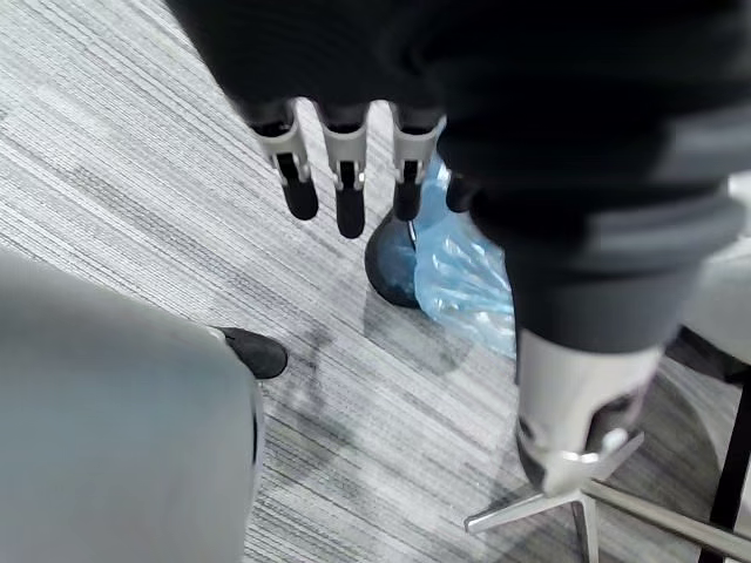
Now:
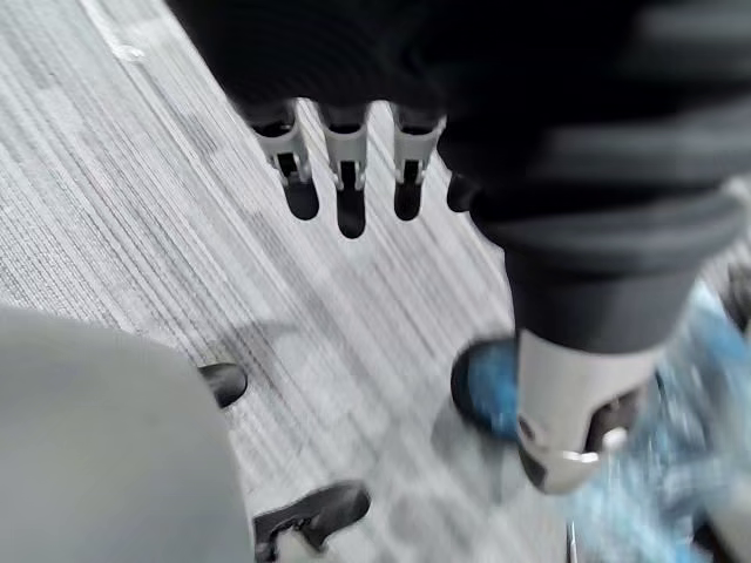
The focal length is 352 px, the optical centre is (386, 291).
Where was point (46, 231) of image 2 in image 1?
out of view
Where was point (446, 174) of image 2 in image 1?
hidden
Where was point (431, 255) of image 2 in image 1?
hidden
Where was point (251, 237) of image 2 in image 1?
[76, 186]
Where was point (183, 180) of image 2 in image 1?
out of view
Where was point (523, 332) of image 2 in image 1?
on the gripper
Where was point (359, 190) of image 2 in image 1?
on the gripper
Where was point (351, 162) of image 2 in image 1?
on the gripper
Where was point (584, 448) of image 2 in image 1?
on the gripper
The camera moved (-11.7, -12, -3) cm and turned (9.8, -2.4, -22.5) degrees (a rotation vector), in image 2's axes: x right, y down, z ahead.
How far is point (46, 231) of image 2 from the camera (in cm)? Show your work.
Match in image 1: out of view, so can't triangulate
Estimated depth ≈ 45.7 cm
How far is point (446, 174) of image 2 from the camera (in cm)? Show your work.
Match in image 1: hidden, so can't triangulate
Estimated depth ≈ 69.9 cm
